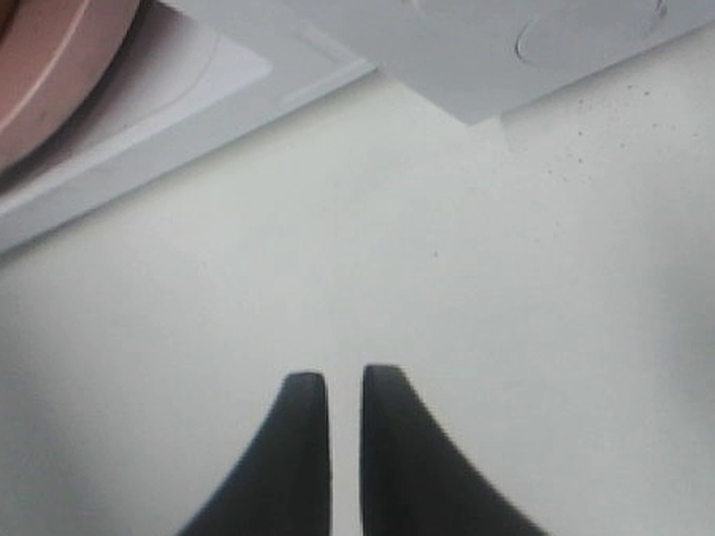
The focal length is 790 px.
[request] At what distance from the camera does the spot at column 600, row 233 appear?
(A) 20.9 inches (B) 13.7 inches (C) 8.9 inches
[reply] (C) 8.9 inches
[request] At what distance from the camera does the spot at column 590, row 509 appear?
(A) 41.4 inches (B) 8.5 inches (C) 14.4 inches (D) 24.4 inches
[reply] (B) 8.5 inches
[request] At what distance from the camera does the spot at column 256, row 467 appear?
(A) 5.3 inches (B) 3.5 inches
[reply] (B) 3.5 inches
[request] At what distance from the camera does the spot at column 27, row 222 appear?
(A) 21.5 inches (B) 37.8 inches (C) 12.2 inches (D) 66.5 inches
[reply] (C) 12.2 inches
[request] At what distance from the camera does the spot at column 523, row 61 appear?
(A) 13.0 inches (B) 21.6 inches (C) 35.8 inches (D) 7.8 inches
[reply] (D) 7.8 inches
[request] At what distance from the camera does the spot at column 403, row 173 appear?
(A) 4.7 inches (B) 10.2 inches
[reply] (B) 10.2 inches
